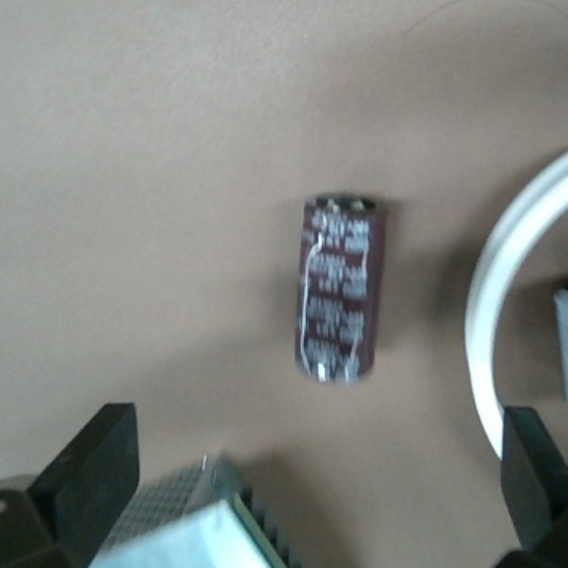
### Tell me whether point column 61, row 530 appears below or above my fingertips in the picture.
Point column 61, row 530 appears below the fingertips in the picture.

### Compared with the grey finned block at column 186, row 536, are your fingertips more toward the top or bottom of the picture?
The fingertips are nearer the top of the picture than the grey finned block at column 186, row 536.

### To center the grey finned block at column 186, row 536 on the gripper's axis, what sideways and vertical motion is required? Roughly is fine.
It's 5 cm left and 6 cm down.

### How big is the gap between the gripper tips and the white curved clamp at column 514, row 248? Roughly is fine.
I'd put it at 9 cm.

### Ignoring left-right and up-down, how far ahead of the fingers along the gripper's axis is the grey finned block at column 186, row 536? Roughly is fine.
Still 6 cm.

